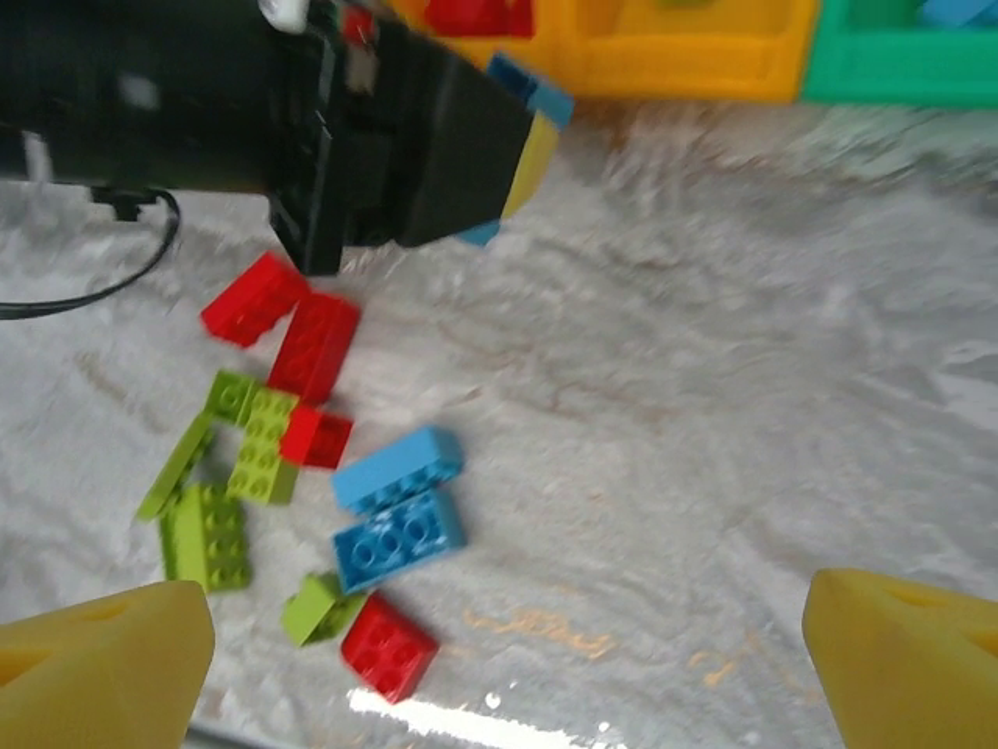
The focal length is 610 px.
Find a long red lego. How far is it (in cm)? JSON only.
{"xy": [323, 323], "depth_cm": 35.9}
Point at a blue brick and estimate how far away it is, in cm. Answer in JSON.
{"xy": [417, 531], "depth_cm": 31.3}
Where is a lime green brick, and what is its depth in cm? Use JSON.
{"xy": [320, 612], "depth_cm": 30.5}
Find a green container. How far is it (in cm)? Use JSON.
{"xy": [875, 55], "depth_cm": 25.9}
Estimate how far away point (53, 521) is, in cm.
43.2
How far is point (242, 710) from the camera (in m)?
0.34
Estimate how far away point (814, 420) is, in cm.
27.4
